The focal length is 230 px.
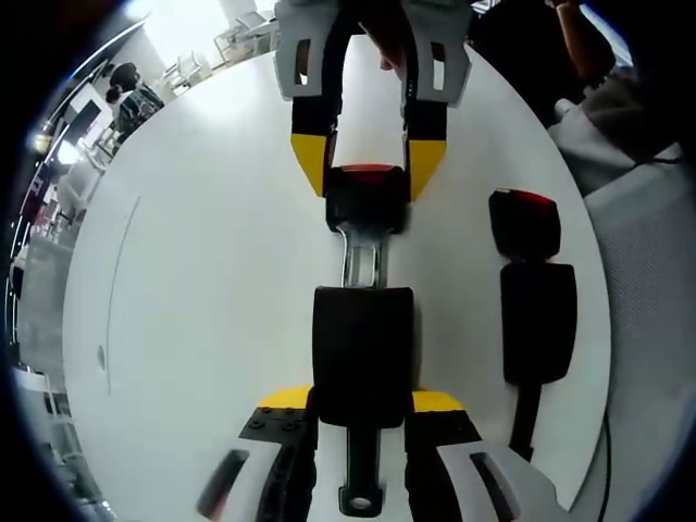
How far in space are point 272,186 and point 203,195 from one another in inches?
3.25

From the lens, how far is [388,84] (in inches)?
7.92

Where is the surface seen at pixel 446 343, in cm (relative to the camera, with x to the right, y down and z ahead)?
(5.3, 3.9, 12.9)

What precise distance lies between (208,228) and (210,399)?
0.466 ft

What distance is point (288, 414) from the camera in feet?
0.26

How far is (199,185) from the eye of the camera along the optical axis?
185 millimetres

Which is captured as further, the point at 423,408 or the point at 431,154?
the point at 431,154

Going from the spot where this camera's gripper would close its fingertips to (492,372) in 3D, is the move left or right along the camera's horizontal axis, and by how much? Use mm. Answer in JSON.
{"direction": "right", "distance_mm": 81}

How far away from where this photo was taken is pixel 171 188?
193 mm

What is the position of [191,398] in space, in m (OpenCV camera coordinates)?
(-0.136, 0.098, 0.132)

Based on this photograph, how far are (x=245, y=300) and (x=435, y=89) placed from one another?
0.17 m

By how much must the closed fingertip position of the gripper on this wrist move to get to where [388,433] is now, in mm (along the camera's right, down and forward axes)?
(15, 37, 3)

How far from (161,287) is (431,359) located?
236 mm

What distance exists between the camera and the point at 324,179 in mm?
132

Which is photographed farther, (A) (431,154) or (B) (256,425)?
(A) (431,154)

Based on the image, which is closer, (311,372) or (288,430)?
(288,430)

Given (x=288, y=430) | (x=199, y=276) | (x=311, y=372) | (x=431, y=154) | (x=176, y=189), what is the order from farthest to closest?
(x=176, y=189), (x=199, y=276), (x=311, y=372), (x=431, y=154), (x=288, y=430)

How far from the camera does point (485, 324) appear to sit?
0.13 meters

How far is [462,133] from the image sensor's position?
17.0cm

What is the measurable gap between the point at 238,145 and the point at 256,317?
0.612ft

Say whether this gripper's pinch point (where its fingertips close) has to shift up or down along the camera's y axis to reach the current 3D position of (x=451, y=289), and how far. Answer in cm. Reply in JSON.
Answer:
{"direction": "up", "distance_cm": 5.1}

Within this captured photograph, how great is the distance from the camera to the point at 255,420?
75mm

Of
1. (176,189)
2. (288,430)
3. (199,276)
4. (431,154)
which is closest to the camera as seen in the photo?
(288,430)

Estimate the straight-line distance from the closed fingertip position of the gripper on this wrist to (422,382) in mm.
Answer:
35

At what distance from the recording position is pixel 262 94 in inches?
8.80

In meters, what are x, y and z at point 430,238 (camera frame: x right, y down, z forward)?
(0.047, -0.026, 0.147)

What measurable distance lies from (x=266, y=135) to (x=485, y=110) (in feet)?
0.80
